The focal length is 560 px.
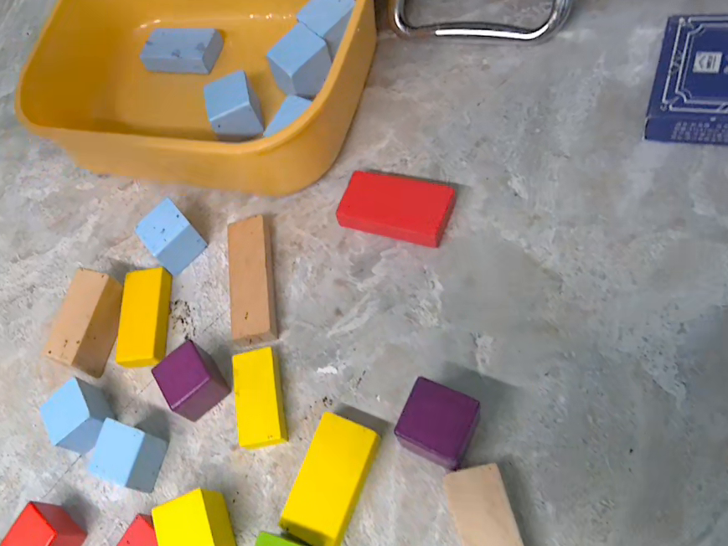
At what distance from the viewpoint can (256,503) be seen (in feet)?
0.955

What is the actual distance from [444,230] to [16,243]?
32.1 cm

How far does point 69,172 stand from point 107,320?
15.2 cm

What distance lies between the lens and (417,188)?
339mm

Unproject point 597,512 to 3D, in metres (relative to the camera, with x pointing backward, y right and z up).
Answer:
(-0.270, 0.099, -0.100)

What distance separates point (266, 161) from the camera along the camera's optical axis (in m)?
0.324

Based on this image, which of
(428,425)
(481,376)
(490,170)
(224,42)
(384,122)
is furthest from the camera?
(224,42)

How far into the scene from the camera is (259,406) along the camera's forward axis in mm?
301

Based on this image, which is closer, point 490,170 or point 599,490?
point 599,490

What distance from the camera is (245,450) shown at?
30.4 centimetres

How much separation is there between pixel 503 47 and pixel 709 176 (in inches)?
5.17

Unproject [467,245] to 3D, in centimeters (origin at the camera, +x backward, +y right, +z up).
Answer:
(-33.6, 5.2, 1.2)

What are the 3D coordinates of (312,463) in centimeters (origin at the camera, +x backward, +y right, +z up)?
(-28.1, -2.7, -9.0)

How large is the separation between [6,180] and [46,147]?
44 millimetres

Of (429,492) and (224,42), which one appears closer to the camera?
(429,492)

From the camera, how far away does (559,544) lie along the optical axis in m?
0.267

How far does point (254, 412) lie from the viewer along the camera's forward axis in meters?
0.299

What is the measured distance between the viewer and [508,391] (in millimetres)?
299

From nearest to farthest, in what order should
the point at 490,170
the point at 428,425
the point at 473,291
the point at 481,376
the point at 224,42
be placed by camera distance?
the point at 428,425 → the point at 481,376 → the point at 473,291 → the point at 490,170 → the point at 224,42

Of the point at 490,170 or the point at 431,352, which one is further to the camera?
the point at 490,170

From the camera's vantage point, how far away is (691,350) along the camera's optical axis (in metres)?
0.295

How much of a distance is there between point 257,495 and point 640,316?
204 millimetres

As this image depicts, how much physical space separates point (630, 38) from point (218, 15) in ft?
0.894
